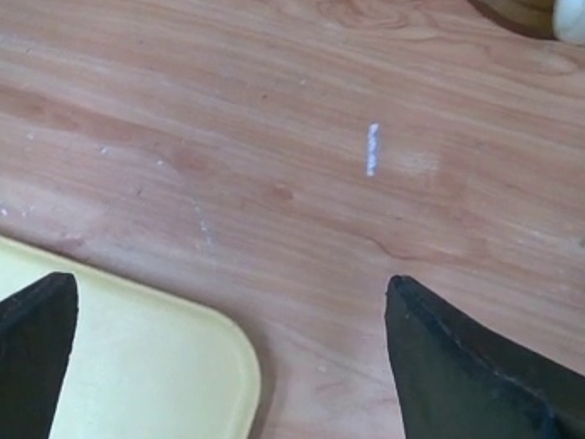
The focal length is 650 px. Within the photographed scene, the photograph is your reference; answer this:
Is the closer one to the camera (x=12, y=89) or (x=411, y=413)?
(x=411, y=413)

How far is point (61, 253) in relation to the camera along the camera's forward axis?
0.316m

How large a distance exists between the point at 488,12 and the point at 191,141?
6.26 inches

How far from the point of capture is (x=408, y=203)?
0.316 meters

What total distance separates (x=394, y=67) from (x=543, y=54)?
7.3 centimetres

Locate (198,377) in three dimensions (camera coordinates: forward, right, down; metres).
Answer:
(0.303, -0.044, 0.074)

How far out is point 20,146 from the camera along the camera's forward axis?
324 millimetres

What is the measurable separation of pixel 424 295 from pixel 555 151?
0.217 meters

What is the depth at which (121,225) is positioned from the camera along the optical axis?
317 mm

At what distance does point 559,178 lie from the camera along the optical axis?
1.036 ft

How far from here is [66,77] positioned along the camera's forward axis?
328 millimetres

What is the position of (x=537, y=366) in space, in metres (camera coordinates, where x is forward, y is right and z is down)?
(0.095, 0.035, 0.021)

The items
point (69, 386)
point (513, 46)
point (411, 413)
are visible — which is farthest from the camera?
point (513, 46)

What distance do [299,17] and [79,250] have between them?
160 millimetres

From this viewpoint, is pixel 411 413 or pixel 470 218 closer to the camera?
pixel 411 413

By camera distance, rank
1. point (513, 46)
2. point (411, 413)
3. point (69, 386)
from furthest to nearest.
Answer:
point (513, 46)
point (69, 386)
point (411, 413)

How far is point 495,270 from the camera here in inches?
12.24

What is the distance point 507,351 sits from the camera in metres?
0.101

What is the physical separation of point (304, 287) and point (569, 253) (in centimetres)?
12.5

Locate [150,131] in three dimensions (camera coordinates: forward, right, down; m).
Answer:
(0.323, -0.072, -0.044)

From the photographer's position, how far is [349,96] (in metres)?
0.323

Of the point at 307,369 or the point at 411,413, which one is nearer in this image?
the point at 411,413

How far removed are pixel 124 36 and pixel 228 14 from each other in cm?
5.5
